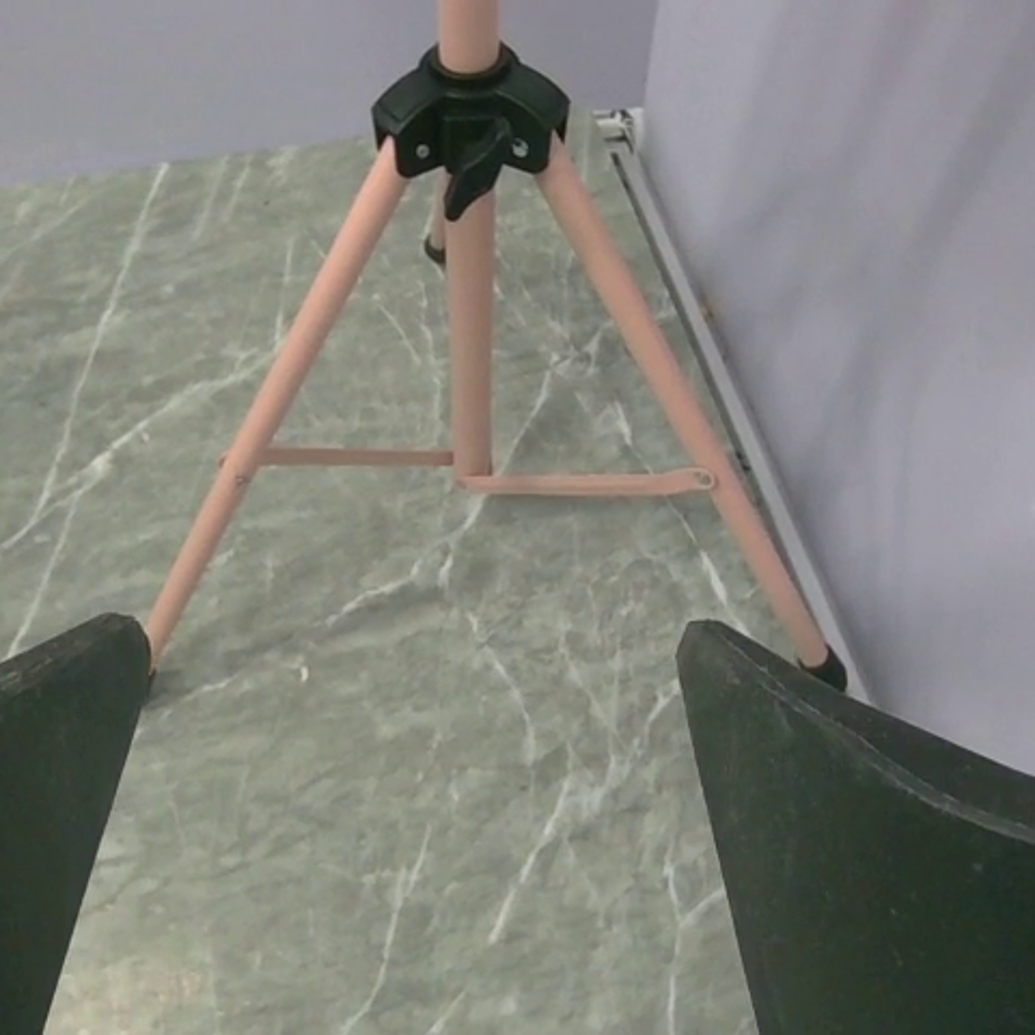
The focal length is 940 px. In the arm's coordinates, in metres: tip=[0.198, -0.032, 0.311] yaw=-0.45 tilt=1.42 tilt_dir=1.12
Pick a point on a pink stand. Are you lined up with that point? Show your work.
Pink stand: pixel (369, 205)
Where the gripper would land if lowered straight down: (464, 924)
Offset right in the picture ≈ -0.022 m
Offset up in the picture ≈ 0.189 m
Picture right, in the arm's axes = (cos(yaw), sin(yaw)) = (cos(-0.45), sin(-0.45)) = (0.900, -0.435)
Picture up, in the arm's axes = (-sin(yaw), cos(yaw)) = (0.435, 0.900)
Move = offset right · picture right + offset up · picture up = -0.022 · (0.900, -0.435) + 0.189 · (0.435, 0.900) = (0.062, 0.180) m
Goal = tip + move = (0.198, -0.032) + (0.062, 0.180) = (0.260, 0.148) m
Distance to move = √(0.062² + 0.180²) = 0.190 m
Lined up (within 0.02 m)? 0.190 ≥ 0.02, so no
